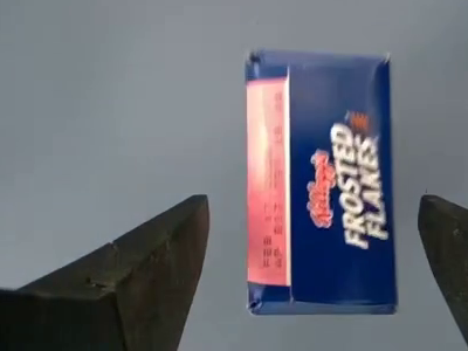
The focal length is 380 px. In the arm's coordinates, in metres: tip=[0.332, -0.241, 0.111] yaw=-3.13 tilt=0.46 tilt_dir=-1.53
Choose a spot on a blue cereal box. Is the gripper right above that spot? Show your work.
Blue cereal box: pixel (318, 183)
Where the gripper would land: (315, 211)
Gap right in the image ≈ 0.000 m
Gap up in the image ≈ 0.008 m
Image right, in the arm's axes = (cos(yaw), sin(yaw)) = (cos(-3.13), sin(-3.13)) = (-1.000, -0.012)
Image up, in the arm's axes = (-sin(yaw), cos(yaw)) = (0.012, -1.000)
Move = gap right × image right + gap up × image up = 0.000 × (-1.000, -0.012) + 0.008 × (0.012, -1.000) = (0.000, -0.008) m
Goal = tip + move = (0.332, -0.241) + (0.000, -0.008) = (0.332, -0.249) m
Distance to move = √(0.000² + (-0.008)²) = 0.008 m
Lined up (within 0.02 m)? 0.008 < 0.02, so yes
